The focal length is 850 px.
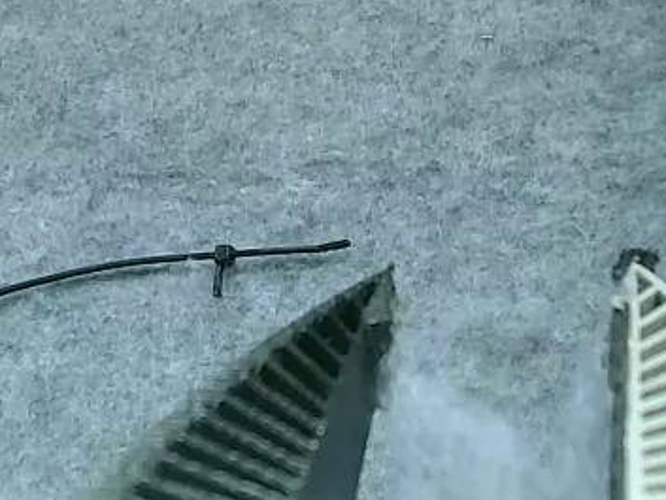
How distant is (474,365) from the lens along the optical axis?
0.206 metres

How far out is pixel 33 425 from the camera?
24.0 centimetres

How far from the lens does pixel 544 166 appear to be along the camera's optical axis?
21.4cm

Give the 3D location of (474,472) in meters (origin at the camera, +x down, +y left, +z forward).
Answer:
(0.051, -0.033, 0.200)

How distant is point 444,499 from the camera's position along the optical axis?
0.659 ft

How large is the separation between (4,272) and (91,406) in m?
0.050

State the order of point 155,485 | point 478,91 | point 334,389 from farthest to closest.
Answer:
point 478,91, point 334,389, point 155,485

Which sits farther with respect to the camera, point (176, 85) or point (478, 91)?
point (176, 85)

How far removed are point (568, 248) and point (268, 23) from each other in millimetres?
112

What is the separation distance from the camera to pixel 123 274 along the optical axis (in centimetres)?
24.4

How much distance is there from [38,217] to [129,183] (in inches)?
1.14

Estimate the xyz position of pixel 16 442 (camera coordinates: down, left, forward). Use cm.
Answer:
(5.0, 8.3, 24.0)

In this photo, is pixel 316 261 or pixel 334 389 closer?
pixel 334 389

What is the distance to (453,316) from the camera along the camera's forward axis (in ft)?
0.692

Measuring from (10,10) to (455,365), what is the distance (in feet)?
0.611

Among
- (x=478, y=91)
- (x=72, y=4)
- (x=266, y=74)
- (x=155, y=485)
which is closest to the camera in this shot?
(x=155, y=485)

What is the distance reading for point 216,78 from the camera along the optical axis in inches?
9.91

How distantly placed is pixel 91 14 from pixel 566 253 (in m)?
0.167

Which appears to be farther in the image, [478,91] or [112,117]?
[112,117]

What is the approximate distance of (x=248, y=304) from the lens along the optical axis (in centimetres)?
22.9

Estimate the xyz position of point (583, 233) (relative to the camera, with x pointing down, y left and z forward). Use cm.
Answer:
(-0.4, -6.2, 20.6)

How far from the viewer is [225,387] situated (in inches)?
4.24

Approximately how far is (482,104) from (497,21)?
0.083ft
